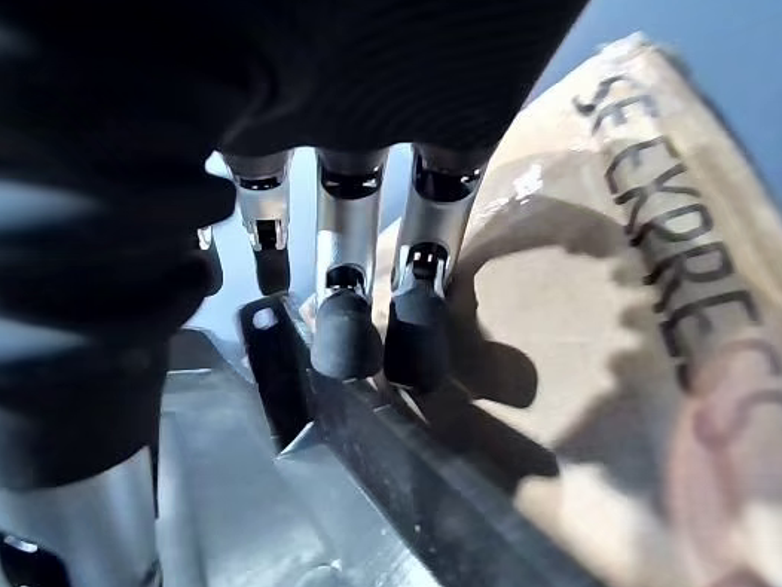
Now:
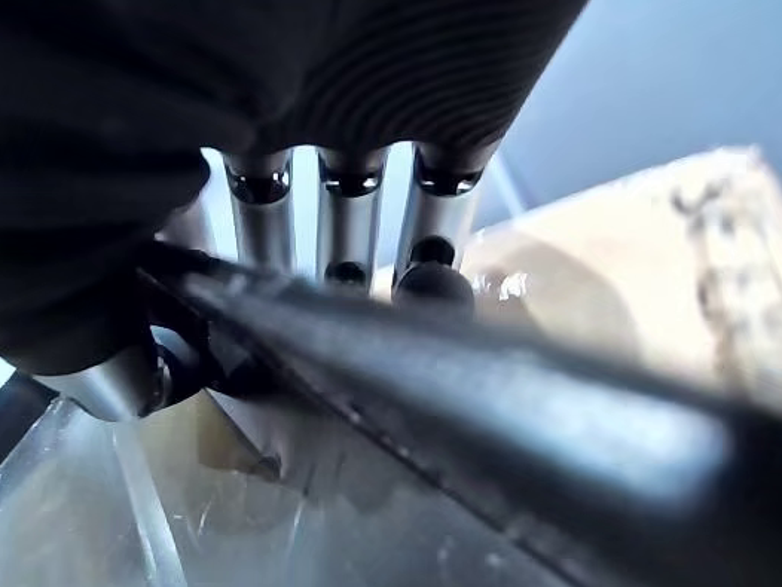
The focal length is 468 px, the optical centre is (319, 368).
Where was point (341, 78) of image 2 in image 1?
on the gripper
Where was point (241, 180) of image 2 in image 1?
on the gripper
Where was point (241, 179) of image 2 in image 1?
on the gripper
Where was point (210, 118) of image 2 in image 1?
on the gripper
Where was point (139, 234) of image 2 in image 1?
on the gripper
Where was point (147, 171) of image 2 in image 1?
on the gripper
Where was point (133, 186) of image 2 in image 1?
on the gripper
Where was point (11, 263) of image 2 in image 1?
on the gripper
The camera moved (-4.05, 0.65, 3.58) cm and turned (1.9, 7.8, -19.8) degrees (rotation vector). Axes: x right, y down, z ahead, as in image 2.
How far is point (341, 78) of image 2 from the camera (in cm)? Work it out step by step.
In image 1: it moves with the camera, so can't triangulate
Depth by eye ≈ 6.8 cm
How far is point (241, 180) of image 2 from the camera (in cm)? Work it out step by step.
In image 1: it moves with the camera, so can't triangulate
Depth by eye ≈ 12.2 cm
